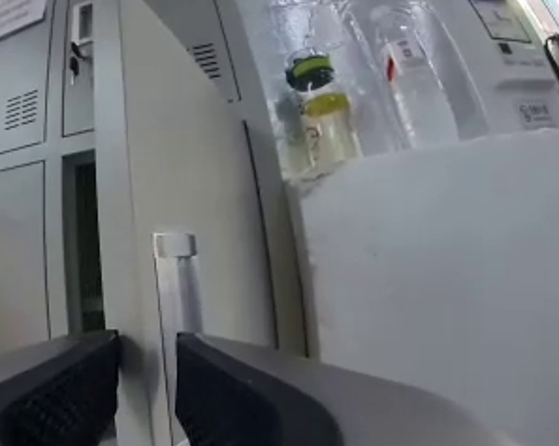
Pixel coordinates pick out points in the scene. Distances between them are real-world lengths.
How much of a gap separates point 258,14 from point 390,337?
506mm

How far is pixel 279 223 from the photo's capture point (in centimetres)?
34.5

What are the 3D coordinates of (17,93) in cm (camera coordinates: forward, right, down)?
(29.9, -41.0, -21.7)

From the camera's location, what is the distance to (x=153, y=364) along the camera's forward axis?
10.3cm

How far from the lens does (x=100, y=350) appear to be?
8.5cm

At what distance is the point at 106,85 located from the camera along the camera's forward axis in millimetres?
98

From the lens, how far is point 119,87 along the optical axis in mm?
99

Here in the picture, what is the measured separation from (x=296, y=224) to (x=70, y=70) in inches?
16.05

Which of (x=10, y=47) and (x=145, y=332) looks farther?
(x=10, y=47)

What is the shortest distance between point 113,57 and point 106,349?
12.5 centimetres

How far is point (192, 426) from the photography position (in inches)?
3.90

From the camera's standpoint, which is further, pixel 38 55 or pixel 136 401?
pixel 38 55

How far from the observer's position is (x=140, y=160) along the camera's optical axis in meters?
0.106

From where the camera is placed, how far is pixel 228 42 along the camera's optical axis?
0.365 m

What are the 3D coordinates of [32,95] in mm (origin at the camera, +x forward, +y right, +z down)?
(305, -374, -207)

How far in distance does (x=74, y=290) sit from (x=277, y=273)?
26.6 centimetres

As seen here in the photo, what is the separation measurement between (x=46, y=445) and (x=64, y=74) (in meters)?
0.483

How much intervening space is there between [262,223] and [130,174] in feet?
0.804

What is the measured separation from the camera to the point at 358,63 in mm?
410

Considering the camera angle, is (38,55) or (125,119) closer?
(125,119)

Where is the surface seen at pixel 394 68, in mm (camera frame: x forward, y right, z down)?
(393, 175, -207)
